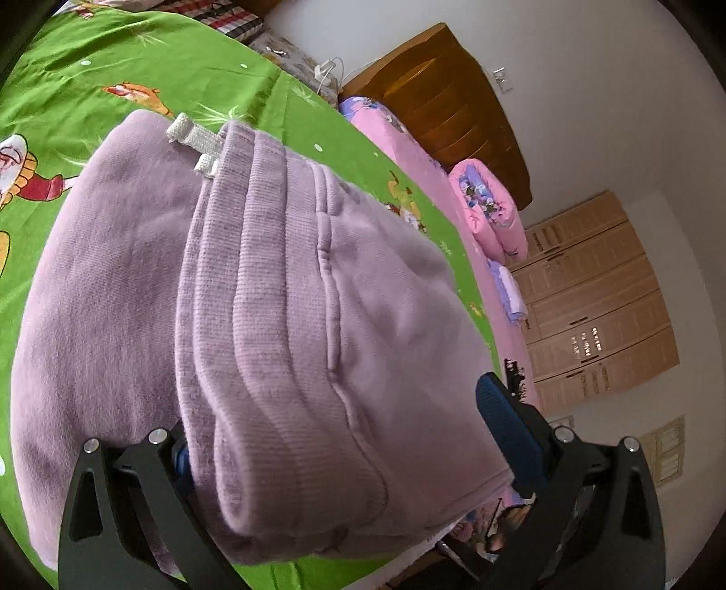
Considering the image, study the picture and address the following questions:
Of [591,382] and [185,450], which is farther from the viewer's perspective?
[591,382]

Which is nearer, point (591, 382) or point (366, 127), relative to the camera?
point (366, 127)

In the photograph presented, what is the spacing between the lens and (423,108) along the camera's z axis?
1225mm

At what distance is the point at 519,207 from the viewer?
7.149 feet

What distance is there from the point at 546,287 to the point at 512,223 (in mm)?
1593

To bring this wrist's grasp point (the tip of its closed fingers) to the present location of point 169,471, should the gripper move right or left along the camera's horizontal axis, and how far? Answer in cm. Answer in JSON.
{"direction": "left", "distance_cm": 5.1}

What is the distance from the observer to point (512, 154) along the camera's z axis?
1.639 m

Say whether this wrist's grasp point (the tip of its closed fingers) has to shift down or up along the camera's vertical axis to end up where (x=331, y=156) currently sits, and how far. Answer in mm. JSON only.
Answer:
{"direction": "up", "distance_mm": 207}

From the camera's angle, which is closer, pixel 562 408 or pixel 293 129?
pixel 293 129

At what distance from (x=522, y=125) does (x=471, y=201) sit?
0.846m

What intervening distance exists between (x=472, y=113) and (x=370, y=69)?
0.643 meters

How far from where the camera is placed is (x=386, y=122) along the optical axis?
1.015m

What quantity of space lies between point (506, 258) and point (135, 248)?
204.0 cm

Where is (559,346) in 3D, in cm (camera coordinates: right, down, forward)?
(203.0, 47.9, 231.7)

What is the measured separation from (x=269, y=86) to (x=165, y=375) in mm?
337

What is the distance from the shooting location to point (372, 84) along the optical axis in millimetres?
1099

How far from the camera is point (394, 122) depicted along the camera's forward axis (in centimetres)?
113.3

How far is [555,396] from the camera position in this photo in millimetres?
2226

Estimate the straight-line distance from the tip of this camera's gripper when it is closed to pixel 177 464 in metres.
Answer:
0.091

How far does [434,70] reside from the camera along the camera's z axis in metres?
1.031

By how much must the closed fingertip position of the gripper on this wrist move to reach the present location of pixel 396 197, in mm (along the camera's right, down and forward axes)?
(57, -197, 296)

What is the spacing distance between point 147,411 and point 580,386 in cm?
315.4

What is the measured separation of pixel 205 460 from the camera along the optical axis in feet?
0.211

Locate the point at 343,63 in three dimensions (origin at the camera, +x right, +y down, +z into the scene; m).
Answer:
(-0.088, -1.212, 1.065)

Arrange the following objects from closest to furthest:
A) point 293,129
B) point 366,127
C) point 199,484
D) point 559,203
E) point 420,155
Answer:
1. point 199,484
2. point 293,129
3. point 366,127
4. point 420,155
5. point 559,203

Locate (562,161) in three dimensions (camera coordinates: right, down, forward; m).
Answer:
(1.777, -1.207, 1.772)

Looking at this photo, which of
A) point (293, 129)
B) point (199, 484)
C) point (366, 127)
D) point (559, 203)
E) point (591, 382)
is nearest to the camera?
point (199, 484)
